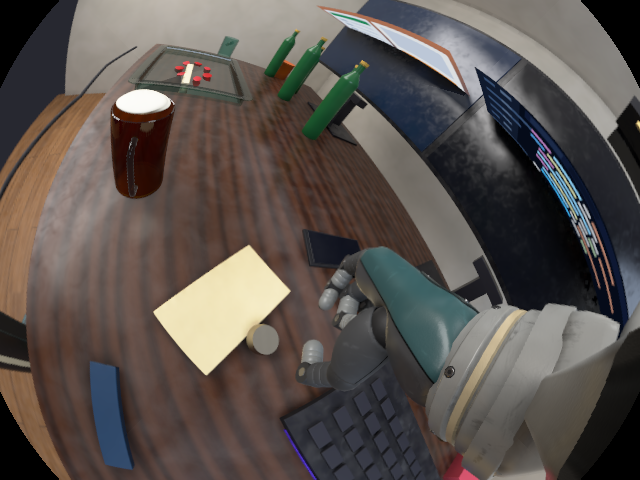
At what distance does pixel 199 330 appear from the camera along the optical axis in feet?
0.781

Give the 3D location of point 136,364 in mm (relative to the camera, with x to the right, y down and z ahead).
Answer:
(-232, 158, 165)

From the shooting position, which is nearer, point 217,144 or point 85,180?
point 85,180

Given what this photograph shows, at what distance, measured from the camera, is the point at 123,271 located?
8.36 inches

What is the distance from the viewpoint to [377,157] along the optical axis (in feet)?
5.848

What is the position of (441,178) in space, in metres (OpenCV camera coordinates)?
(0.440, -0.223, 0.666)

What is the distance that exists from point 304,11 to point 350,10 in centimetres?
52.5

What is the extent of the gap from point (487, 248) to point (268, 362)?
703 millimetres

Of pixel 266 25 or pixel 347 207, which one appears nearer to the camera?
pixel 347 207

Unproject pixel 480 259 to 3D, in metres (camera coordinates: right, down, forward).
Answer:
(0.530, 0.064, 0.565)

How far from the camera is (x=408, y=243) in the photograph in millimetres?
768

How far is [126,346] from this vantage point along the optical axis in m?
0.168

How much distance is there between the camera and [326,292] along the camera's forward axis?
0.609 feet

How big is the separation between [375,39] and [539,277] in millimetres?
1296

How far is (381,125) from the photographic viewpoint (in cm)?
171.0

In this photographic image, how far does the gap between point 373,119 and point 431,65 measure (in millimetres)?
1282

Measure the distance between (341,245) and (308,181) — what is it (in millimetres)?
219

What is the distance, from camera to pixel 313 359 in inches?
5.38

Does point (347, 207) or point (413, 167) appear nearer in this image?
point (347, 207)

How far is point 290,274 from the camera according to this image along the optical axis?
0.392 metres

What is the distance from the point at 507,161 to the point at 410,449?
835mm

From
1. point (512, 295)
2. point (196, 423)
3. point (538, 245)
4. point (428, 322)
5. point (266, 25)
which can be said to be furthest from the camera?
point (266, 25)

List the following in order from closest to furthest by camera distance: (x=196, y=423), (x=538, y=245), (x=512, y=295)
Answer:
(x=196, y=423), (x=538, y=245), (x=512, y=295)
